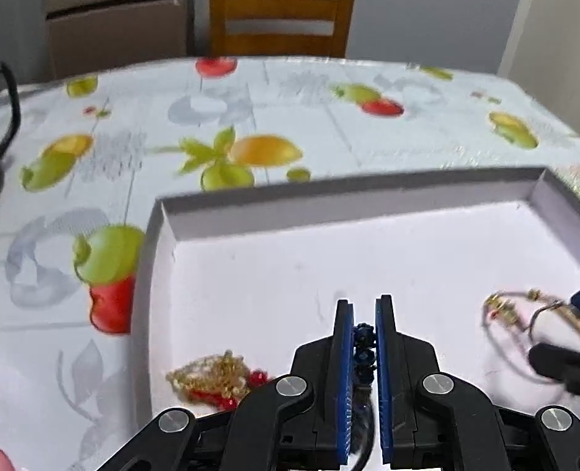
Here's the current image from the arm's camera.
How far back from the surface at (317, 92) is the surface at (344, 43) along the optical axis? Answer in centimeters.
Approximately 59.8 cm.

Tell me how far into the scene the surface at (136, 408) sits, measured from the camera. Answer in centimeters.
Approximately 13.1 cm.

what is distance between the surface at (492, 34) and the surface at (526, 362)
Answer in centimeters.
Approximately 159.2 cm.

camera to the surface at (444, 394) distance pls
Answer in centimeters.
Approximately 6.8 cm.

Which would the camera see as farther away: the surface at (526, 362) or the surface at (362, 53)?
The surface at (362, 53).

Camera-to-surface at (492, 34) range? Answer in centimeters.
Approximately 127.7 cm.

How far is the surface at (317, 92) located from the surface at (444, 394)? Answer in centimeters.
Approximately 39.3 cm.

